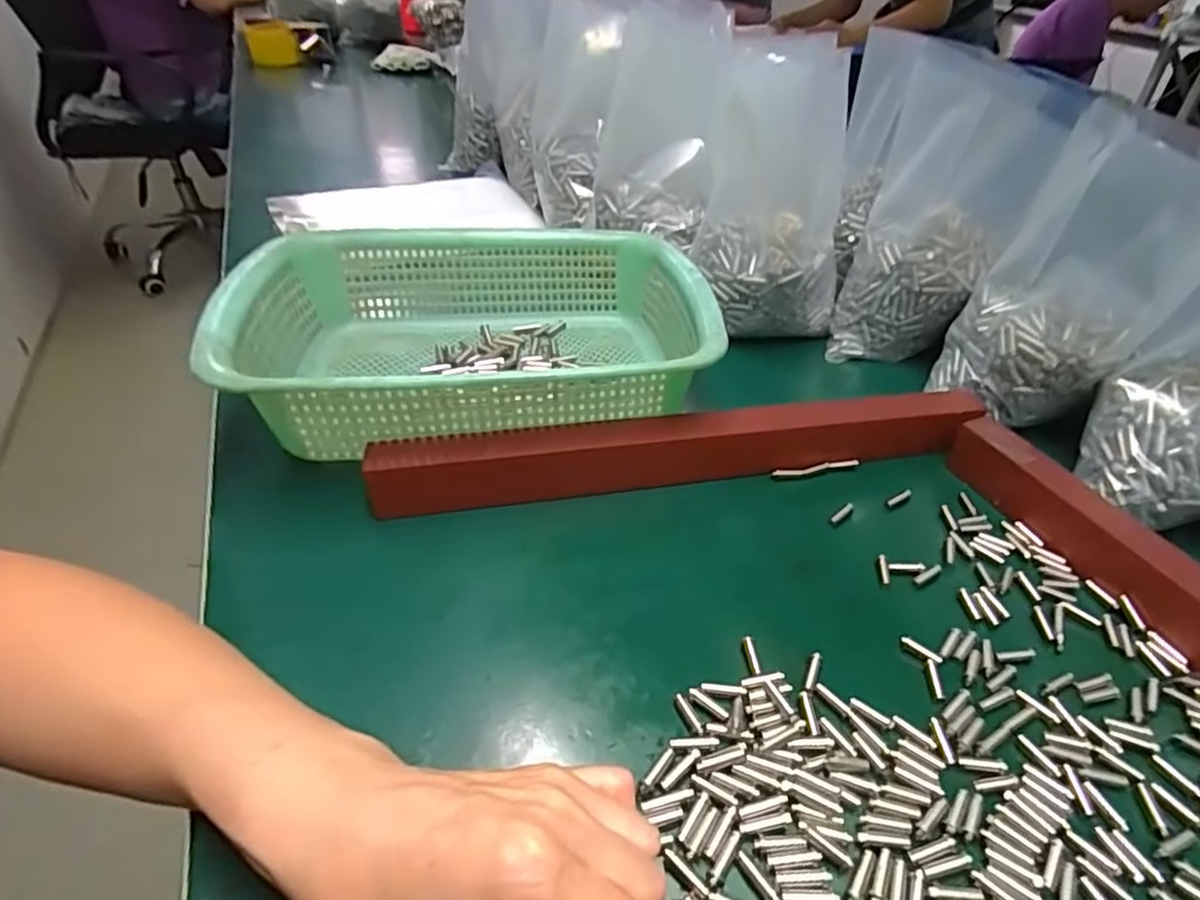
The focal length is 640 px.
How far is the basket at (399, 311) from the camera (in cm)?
45.8
